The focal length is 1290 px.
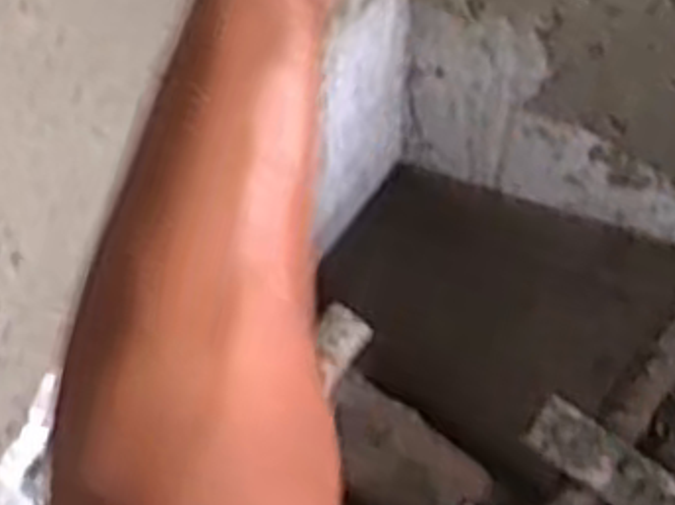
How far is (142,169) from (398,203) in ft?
5.767

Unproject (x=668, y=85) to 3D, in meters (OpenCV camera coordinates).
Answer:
(0.317, -0.160, 1.220)

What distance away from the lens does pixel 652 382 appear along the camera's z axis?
137.5 cm

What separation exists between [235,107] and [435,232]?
5.632ft

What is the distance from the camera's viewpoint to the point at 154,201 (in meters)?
0.382

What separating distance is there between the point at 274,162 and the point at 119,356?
0.242 ft

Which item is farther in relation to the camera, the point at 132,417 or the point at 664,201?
the point at 664,201

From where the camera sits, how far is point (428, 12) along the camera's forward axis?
1.425 meters

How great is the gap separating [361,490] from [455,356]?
0.674 meters

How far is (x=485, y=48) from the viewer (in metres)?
1.399

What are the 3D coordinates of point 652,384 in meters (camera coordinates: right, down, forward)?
(0.337, 0.141, 1.378)

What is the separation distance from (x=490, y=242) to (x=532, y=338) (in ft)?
0.531

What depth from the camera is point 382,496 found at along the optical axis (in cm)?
143.6

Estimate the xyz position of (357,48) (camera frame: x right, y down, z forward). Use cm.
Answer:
(2.1, -21.7, 135.6)

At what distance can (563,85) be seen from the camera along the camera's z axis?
133.4cm

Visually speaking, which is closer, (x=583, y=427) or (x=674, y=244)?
(x=583, y=427)

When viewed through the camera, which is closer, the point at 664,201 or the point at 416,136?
the point at 664,201

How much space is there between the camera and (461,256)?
80.30 inches

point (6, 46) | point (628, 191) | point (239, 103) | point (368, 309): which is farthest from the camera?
point (368, 309)

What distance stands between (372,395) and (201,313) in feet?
3.561

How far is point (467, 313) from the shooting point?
2.051 meters

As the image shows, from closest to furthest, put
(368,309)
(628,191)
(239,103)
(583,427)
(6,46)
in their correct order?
(239,103), (6,46), (583,427), (628,191), (368,309)

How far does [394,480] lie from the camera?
1426 mm
